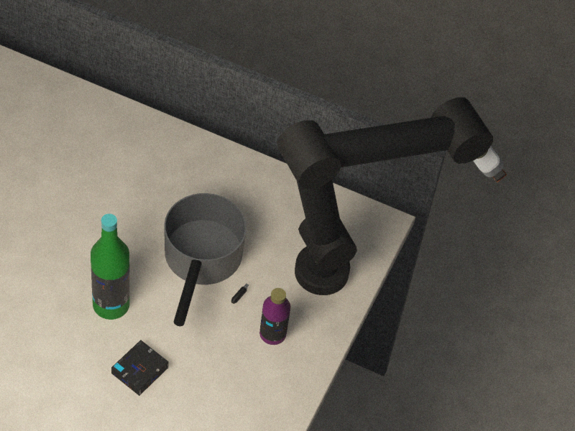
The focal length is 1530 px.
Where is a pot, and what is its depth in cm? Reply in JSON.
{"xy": [203, 243], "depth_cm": 324.8}
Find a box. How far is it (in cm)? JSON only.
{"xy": [139, 367], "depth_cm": 303.7}
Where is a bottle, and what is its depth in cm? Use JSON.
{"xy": [274, 317], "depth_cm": 303.7}
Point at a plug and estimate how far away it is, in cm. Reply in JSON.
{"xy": [239, 294], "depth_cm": 317.1}
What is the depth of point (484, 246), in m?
4.34
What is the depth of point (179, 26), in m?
4.72
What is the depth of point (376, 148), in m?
2.86
